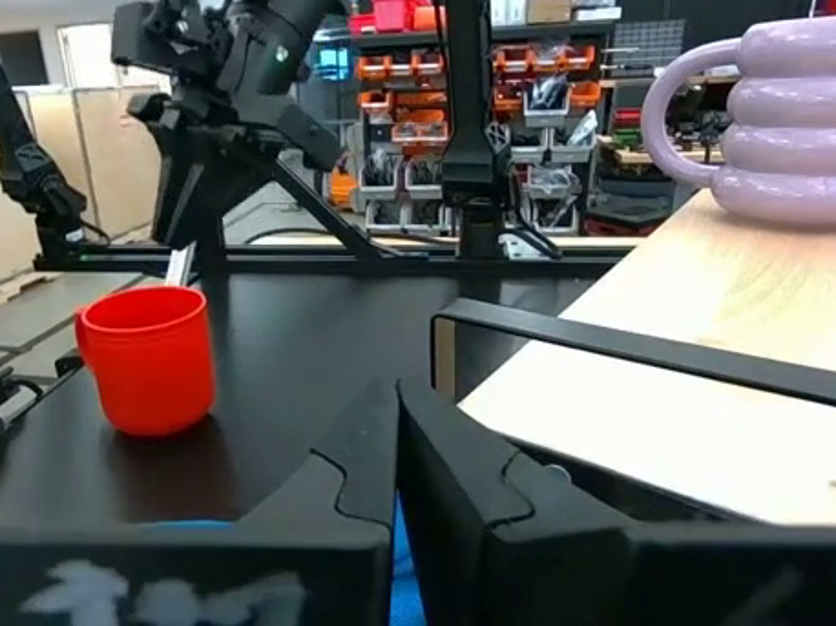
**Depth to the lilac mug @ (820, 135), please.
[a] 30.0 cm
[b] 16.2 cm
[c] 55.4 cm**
[a] 30.0 cm

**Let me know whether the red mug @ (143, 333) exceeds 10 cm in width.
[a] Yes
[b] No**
[b] No

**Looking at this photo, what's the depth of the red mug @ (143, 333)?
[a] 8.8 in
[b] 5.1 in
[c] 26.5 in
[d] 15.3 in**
[d] 15.3 in

